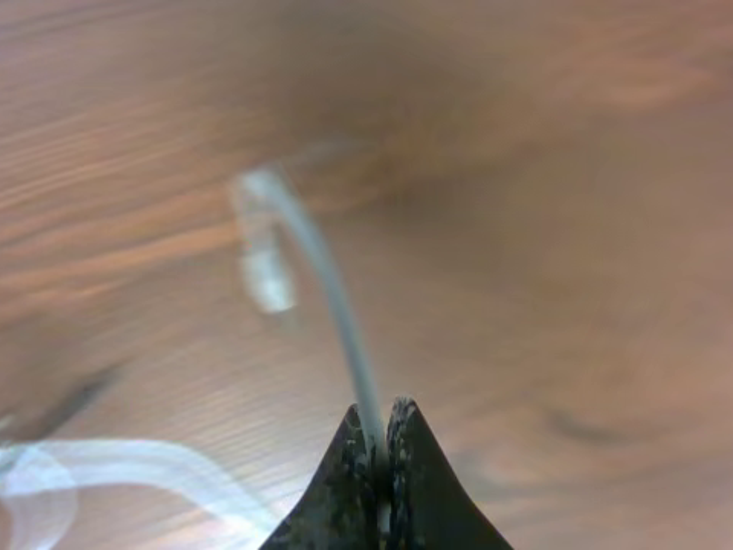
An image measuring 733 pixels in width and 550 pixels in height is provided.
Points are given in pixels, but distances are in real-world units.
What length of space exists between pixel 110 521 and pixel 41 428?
75mm

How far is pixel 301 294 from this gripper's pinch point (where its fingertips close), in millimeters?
251

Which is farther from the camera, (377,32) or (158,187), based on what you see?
(377,32)

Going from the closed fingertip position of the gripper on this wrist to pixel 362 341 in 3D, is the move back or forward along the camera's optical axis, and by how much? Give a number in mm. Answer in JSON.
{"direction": "forward", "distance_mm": 242}

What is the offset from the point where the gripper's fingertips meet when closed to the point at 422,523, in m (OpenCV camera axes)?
(0.006, -0.004, -0.035)

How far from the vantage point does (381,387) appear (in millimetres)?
332

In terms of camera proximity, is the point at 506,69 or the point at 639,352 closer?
the point at 639,352

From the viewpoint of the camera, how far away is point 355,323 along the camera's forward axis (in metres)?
0.339

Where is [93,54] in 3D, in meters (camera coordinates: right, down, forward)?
(-0.201, -0.163, 0.364)

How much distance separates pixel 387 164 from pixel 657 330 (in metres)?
0.225

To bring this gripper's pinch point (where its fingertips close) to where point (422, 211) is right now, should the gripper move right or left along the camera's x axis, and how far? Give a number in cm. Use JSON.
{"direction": "right", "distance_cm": 3.9}

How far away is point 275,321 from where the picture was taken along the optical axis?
1.106 ft

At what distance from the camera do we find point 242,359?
332 millimetres

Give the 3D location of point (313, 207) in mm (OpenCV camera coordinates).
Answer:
(-37, -48, 352)

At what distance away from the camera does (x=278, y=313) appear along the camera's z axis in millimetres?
338

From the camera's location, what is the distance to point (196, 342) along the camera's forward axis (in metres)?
0.333

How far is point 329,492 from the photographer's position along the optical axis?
0.065m

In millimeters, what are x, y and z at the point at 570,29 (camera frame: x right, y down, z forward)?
(160, -193, 384)

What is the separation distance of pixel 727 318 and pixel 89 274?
449 millimetres

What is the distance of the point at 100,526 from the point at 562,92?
0.439 metres

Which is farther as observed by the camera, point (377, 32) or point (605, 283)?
point (377, 32)

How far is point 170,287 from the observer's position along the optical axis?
338mm

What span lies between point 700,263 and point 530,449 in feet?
0.606

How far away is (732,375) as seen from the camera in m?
0.342

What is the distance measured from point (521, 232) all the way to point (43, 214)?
33.5cm
